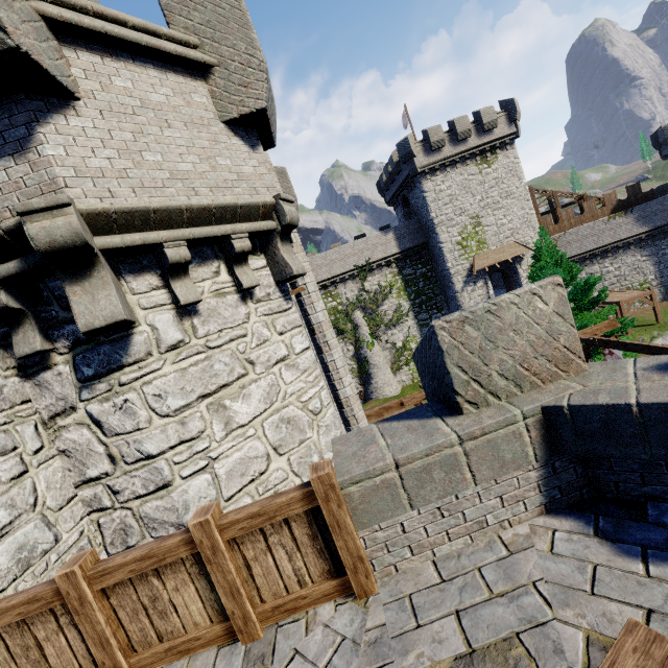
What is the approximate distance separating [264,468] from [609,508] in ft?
14.0

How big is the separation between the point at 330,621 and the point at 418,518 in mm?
1132

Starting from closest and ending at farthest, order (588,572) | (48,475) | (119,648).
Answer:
(588,572)
(119,648)
(48,475)

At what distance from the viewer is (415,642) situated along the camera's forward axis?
2467 mm

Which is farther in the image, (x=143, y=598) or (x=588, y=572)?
(x=143, y=598)

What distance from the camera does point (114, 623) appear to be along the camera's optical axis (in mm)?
2951

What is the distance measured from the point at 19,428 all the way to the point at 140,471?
1.44m

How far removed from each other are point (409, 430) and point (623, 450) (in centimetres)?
173

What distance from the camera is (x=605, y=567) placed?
8.16 ft

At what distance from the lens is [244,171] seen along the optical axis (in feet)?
17.9

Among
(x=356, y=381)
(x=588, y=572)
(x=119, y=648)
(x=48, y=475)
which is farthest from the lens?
(x=356, y=381)

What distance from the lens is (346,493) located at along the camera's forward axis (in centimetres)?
299

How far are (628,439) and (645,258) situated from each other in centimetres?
4291

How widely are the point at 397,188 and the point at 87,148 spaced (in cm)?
3569

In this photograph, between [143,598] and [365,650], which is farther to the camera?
[143,598]

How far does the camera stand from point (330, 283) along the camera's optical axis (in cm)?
3453

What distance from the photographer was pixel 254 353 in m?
5.52

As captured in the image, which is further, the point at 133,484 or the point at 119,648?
the point at 133,484

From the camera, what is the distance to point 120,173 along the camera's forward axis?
13.4 ft

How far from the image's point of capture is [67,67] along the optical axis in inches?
151

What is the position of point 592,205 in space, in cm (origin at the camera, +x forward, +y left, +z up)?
(3353, -2593, 1294)

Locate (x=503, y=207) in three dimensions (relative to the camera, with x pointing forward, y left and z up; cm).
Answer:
(3180, -1615, 1207)

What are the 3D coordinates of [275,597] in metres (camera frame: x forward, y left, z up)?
(3.04, 0.54, -2.40)
